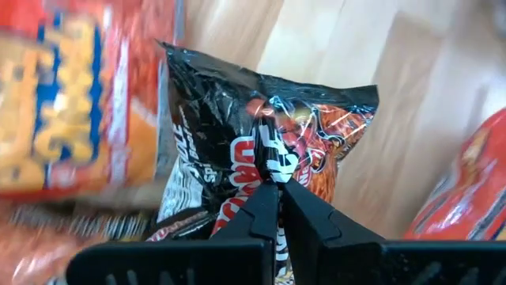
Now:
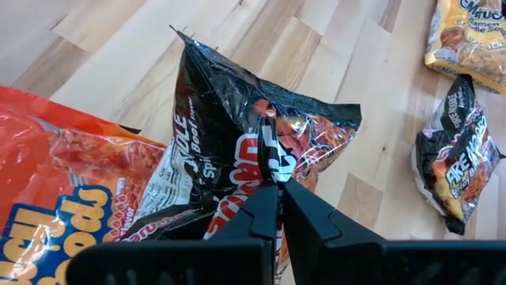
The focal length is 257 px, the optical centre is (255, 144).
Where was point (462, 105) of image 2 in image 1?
out of view
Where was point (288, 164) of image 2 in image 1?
moved
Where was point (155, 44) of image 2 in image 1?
out of view
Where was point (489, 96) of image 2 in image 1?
out of view
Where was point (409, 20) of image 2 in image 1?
out of view
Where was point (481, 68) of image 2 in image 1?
out of view
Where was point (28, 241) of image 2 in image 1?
[18, 69]
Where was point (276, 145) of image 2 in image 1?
moved
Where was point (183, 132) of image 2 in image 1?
moved
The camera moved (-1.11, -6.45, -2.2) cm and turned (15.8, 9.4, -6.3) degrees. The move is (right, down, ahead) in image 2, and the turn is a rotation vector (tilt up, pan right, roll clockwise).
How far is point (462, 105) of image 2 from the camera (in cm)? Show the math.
Same point in image 1: out of view, so can't triangulate
Depth ~ 27.2 cm
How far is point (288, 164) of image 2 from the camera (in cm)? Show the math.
Same point in image 1: it moved, so can't triangulate
Depth ~ 10.6 cm
